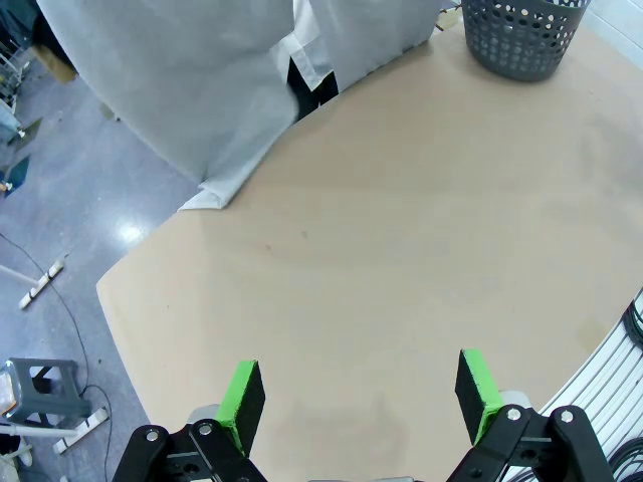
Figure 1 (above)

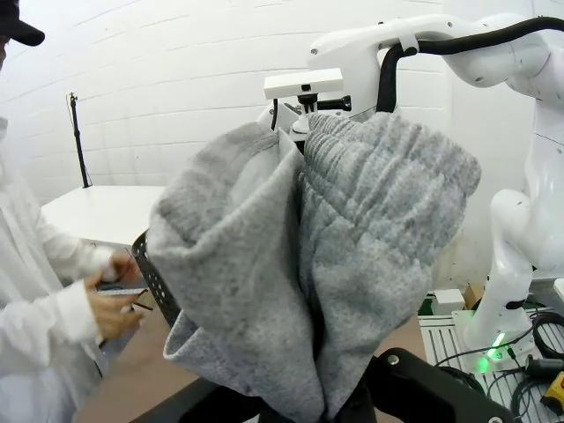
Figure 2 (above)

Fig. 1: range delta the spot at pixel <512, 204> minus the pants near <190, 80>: 3.1 in.
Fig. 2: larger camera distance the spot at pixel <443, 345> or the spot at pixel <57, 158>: The spot at pixel <57, 158>.
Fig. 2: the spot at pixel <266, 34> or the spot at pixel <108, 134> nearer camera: The spot at pixel <266, 34>.
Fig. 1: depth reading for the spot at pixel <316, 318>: 19.2 in.
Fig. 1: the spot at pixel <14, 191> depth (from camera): 86.8 in.
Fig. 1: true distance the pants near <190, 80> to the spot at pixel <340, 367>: 16.4 in.
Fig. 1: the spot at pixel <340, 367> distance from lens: 18.0 in.
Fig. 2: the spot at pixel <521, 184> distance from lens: 58.1 in.
